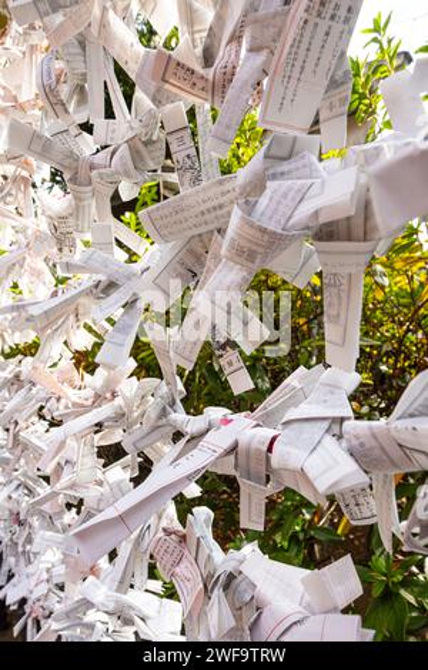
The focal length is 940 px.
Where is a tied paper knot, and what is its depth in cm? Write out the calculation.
Position in the image: (180, 569)
Edges: (163, 529), (197, 615)
Size in pixels = sqrt((197 - 163)^2 + (615 - 529)^2) = 92 px
Real size ≈ 6.1 cm
Depth = focal length * real size / size in pixels = 940 * 6.1 / 92 = 62.3 cm
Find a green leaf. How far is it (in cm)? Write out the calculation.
Position in the image: (388, 616)
Edges: (388, 593), (390, 639)
Size in pixels = sqrt((390 - 388)^2 + (639 - 593)^2) = 46 px
Real size ≈ 4.8 cm
Depth = focal length * real size / size in pixels = 940 * 4.8 / 46 = 98.1 cm
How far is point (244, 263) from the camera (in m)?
0.52
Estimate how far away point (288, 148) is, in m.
0.52
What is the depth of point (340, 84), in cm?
50.6
